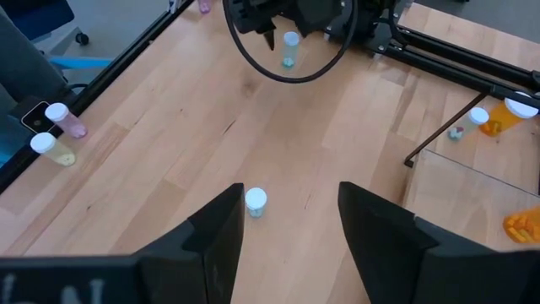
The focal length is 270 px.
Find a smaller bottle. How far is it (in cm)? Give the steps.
Position in the image: (477, 117)
Endpoints: (448, 135), (485, 111)
Apparent size = √((485 − 448)² + (135 − 111)²) = 44 px
True size ≈ 6.6 cm
Distance from the camera = focal length × true size ÷ apparent size = 270 × 6.6 ÷ 44 = 40.5 cm
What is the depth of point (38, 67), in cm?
54.7
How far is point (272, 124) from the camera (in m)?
0.458
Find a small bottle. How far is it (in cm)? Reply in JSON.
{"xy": [59, 114], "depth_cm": 38.1}
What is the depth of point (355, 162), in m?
0.433
